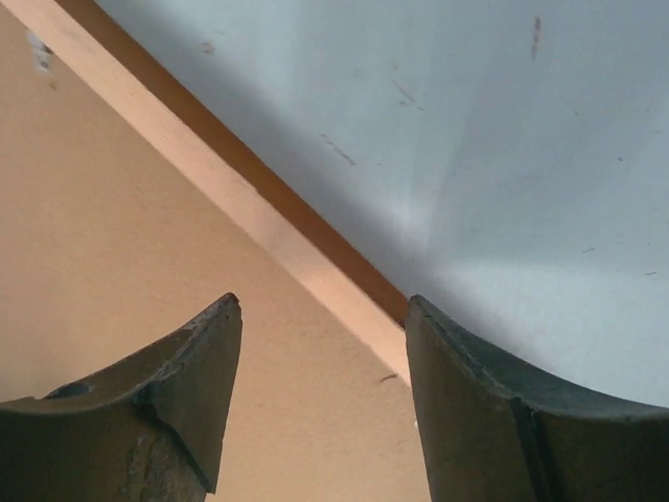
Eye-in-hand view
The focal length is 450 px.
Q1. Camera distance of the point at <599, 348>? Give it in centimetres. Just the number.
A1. 15.2

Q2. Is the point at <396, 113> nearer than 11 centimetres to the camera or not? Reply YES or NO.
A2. NO

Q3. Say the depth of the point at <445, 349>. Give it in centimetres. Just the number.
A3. 10.1

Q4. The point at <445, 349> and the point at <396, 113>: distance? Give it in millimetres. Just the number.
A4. 79

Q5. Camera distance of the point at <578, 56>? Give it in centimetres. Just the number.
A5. 12.5

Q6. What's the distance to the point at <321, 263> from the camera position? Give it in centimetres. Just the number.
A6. 14.9

